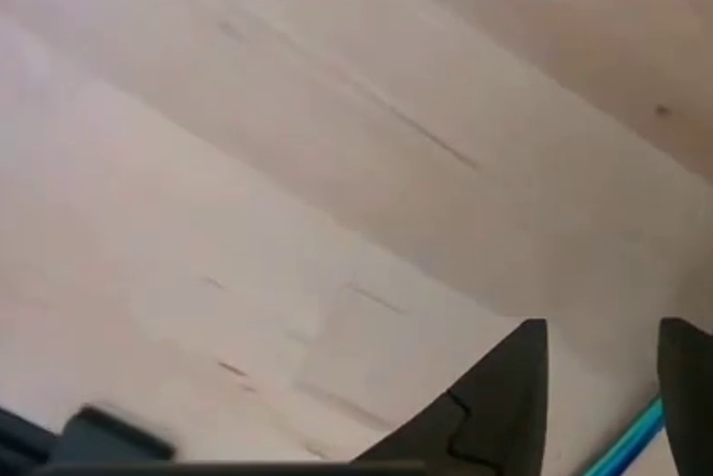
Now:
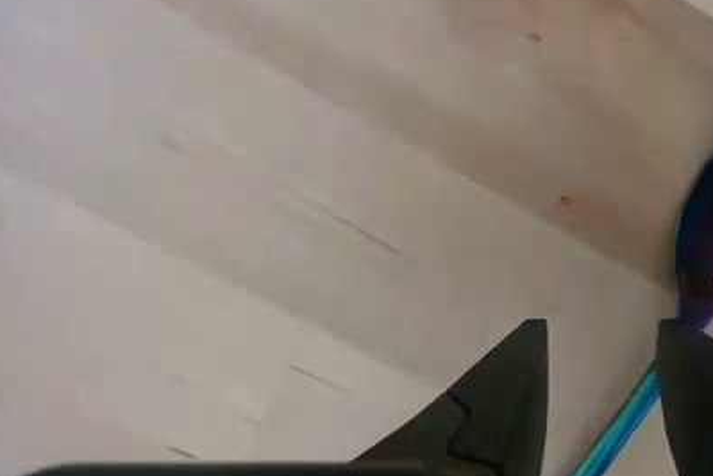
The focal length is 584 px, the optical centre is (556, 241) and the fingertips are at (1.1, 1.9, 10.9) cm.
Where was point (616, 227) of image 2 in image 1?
out of view
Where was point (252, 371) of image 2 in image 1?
[309, 289]
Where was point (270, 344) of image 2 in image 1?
[330, 261]
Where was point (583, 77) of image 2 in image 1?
out of view
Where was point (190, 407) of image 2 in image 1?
[241, 323]
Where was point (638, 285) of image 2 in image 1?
out of view
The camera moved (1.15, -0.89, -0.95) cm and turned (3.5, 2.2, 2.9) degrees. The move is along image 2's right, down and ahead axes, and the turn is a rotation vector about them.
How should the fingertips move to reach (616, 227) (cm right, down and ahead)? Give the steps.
Same point in image 1: out of view, so can't triangulate
Estimated depth ≈ 11.1 cm
Right of the camera = (x - centre x) × depth / focal length = (616 - 556) × 11.1 / 584 = 1.1 cm
Down from the camera = (y - centre y) × depth / focal length = (227 - 241) × 11.1 / 584 = -0.3 cm
From the fingertips = (right, down, depth) - fingertips = (1.1, -0.3, 11.1) - (1.1, 1.9, 10.9) = (0.0, -2.2, 0.2) cm
Between the fingers? no
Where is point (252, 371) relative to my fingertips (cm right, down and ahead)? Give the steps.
Same point in image 1: (309, 289)
Lens distortion: small
Corrected for the turn = (309, 289) rotated by (-3.5, -2.2, -2.9) degrees = (284, 340)
Shift in x = 284 - 252 = 32 px
Pixels from centre = 284 - 556 = -272 px
Depth = (focal length × move right - pixels from centre × move ahead) / shift = (584 × 1.15 - (-272) × (-0.95)) / 32 = (671.6 - 258.4) / 32 = 413.2 / 32 = 12.9 cm
Right of the camera = (x - centre x) × depth / focal length = (252 - 556) × 12.9 / 584 = -6.7 cm
Down from the camera = (y - centre y) × depth / focal length = (371 - 241) × 12.9 / 584 = 2.9 cm
From the fingertips = (right, down, depth) - fingertips = (-6.7, 2.9, 12.9) - (1.1, 1.9, 10.9) = (-7.8, 1.0, 2.0) cm
Between the fingers? no
